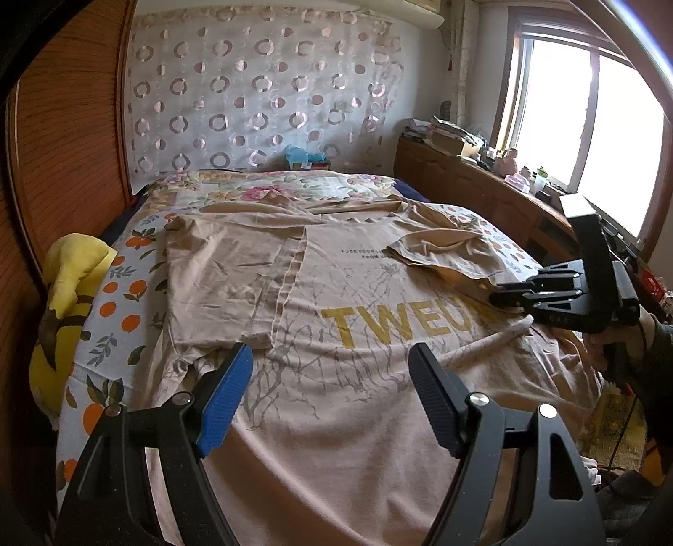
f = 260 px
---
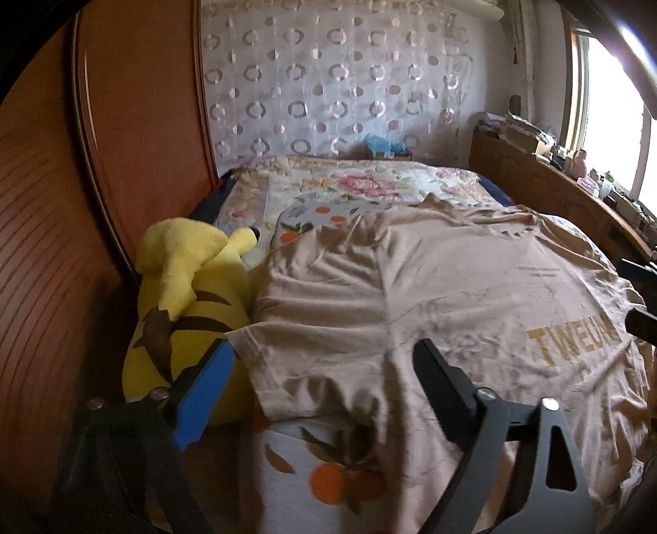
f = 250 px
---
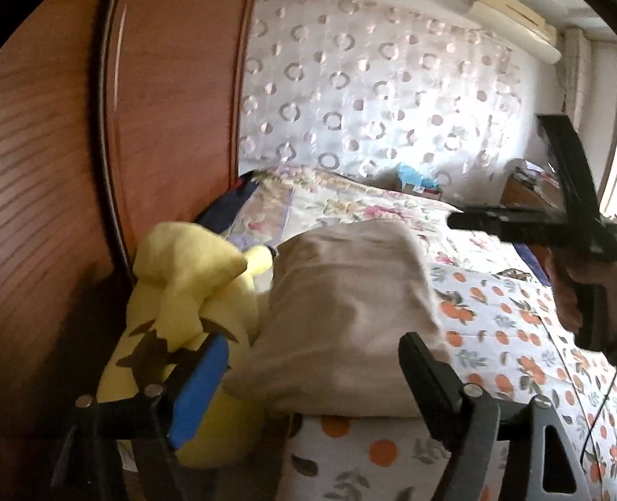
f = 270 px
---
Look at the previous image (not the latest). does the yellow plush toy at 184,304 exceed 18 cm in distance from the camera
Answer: Yes
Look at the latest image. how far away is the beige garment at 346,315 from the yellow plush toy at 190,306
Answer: About 19.3 cm
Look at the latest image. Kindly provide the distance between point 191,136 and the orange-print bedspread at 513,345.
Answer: About 87.1 cm
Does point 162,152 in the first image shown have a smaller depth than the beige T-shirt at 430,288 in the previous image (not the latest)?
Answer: No
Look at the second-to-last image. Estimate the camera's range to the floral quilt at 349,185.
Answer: About 106.2 cm
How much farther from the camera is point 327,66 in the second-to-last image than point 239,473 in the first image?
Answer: 128.8 cm
